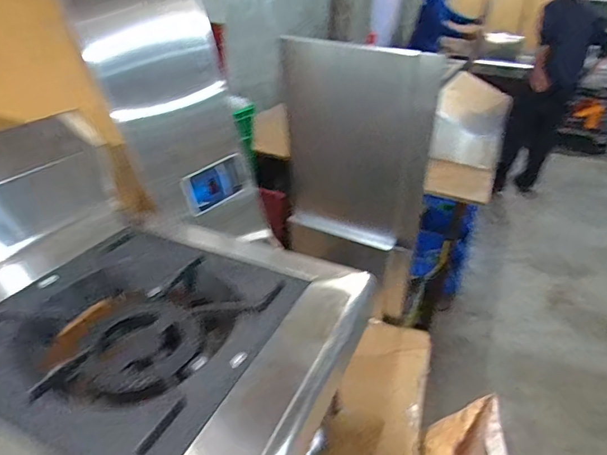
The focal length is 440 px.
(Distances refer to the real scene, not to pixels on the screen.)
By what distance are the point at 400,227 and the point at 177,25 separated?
2.036 ft

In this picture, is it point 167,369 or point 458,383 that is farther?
point 458,383

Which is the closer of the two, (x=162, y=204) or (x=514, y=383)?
(x=162, y=204)

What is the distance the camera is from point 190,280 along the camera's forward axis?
22.45 inches

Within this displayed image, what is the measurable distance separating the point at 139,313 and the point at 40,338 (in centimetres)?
10.3

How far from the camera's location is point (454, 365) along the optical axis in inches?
70.29

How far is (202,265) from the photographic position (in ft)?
1.93

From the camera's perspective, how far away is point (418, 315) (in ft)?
6.81

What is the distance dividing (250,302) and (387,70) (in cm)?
53.4

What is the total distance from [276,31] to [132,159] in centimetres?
181.4

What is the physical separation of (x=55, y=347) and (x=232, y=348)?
190mm

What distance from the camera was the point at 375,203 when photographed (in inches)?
39.36

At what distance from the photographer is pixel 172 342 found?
0.50 m

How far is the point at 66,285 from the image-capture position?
1.712 ft

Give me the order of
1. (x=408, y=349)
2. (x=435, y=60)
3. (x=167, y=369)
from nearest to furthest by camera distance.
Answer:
(x=167, y=369)
(x=435, y=60)
(x=408, y=349)

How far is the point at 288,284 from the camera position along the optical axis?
53.8 centimetres

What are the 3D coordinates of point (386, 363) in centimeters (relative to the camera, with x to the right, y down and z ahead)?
(21.5, 35.3, 112.5)

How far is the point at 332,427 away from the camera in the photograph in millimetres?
656

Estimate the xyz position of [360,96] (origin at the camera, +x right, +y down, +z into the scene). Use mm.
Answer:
(114, -264, 878)

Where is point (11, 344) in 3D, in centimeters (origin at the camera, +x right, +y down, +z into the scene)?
(-29.7, 11.9, 45.3)

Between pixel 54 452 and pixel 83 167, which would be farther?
pixel 83 167

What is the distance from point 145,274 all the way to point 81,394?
16.5 centimetres

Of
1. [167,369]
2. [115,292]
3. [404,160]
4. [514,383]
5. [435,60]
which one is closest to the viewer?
[167,369]
